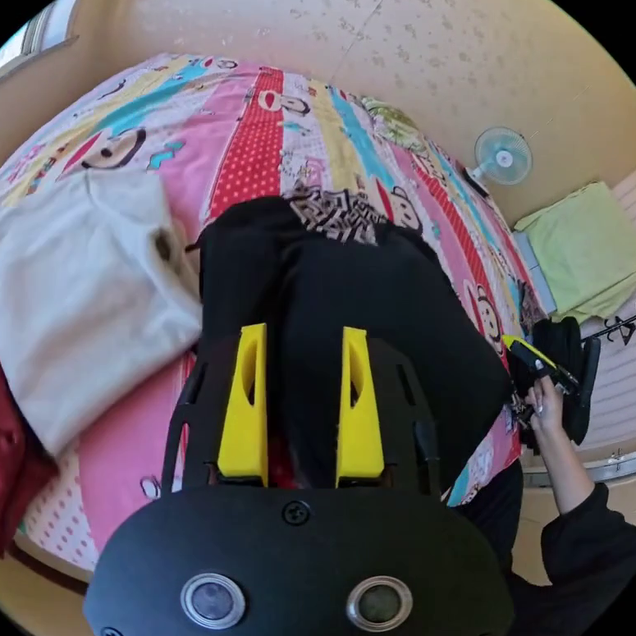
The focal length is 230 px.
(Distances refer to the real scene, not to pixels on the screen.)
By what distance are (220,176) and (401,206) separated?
472mm

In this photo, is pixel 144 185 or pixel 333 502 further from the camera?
pixel 144 185

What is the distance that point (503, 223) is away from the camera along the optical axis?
1.178 metres

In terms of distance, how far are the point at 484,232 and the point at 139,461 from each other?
4.272 feet

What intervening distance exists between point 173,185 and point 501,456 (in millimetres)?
902

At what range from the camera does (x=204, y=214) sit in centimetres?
31.5

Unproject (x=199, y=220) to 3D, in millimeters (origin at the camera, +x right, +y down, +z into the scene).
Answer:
(-178, -152, 310)

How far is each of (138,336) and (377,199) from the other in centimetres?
57.6

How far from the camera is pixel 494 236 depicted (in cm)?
94.0

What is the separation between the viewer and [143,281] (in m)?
0.197

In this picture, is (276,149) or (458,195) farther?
(458,195)

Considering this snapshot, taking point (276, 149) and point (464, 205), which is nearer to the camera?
point (276, 149)

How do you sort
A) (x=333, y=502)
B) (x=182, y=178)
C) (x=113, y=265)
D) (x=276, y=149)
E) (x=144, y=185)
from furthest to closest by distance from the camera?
(x=276, y=149), (x=182, y=178), (x=144, y=185), (x=113, y=265), (x=333, y=502)

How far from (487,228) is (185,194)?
1.252 meters

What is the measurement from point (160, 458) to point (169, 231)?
0.233 m

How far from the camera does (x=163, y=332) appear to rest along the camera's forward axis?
207 mm

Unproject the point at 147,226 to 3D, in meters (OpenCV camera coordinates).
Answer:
(-0.168, -0.094, 0.183)

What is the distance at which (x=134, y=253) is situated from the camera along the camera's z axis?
7.29 inches

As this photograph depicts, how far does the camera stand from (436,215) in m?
0.683

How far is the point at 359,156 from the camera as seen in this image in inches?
24.10

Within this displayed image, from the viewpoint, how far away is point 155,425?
0.614ft

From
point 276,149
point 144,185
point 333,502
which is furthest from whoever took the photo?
point 276,149

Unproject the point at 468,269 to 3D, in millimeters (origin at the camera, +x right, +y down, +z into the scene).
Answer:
(469, -156, 632)
